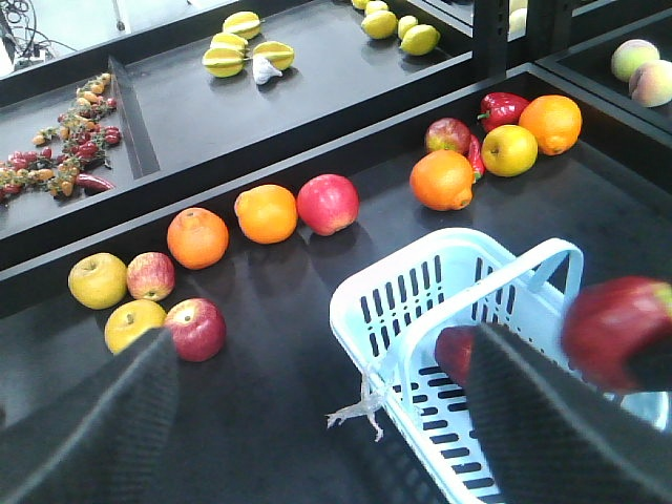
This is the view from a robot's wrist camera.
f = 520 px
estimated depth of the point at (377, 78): 1140 millimetres.
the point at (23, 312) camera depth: 811 millimetres.
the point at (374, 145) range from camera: 896 millimetres.
